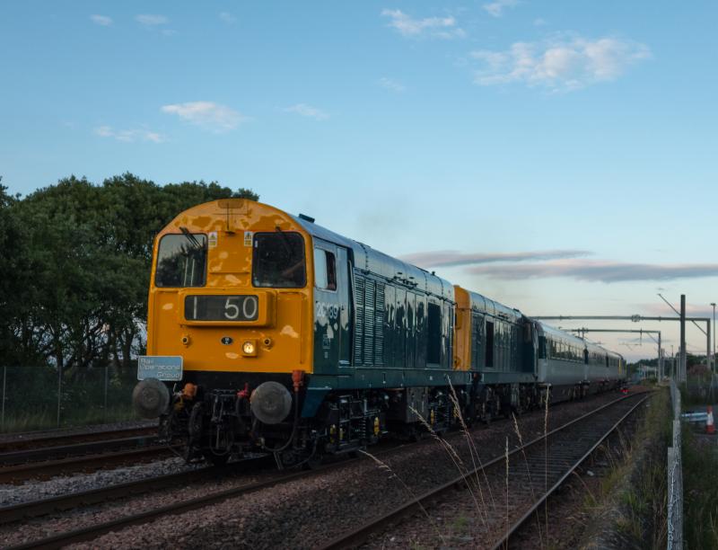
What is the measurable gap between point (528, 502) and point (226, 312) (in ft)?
15.9

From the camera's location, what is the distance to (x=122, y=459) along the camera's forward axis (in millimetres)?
14000

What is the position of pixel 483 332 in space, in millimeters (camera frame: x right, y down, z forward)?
(3429, 1597, 23438)

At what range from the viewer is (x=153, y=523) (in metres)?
8.84

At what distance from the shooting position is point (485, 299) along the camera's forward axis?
81.1 ft

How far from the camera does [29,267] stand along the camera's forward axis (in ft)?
71.0

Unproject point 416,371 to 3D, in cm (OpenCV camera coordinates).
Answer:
(116, 194, 1709)

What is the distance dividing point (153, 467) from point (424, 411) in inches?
254

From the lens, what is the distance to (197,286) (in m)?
12.4

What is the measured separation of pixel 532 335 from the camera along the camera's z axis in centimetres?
3030

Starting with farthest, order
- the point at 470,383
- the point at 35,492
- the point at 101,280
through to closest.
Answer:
the point at 101,280
the point at 470,383
the point at 35,492

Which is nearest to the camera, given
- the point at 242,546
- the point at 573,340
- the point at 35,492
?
the point at 242,546

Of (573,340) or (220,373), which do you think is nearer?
(220,373)

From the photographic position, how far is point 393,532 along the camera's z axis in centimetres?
912

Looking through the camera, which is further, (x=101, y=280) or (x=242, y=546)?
(x=101, y=280)

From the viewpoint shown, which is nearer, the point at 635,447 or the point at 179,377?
the point at 179,377

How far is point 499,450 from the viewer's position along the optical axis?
57.4 feet

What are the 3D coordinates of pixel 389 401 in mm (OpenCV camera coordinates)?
(600, 2442, 16453)

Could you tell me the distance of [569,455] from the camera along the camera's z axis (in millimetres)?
17141

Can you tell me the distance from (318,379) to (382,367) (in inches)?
128

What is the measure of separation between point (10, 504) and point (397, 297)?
8.27m

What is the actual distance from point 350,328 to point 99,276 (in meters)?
15.3

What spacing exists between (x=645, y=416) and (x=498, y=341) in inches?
259
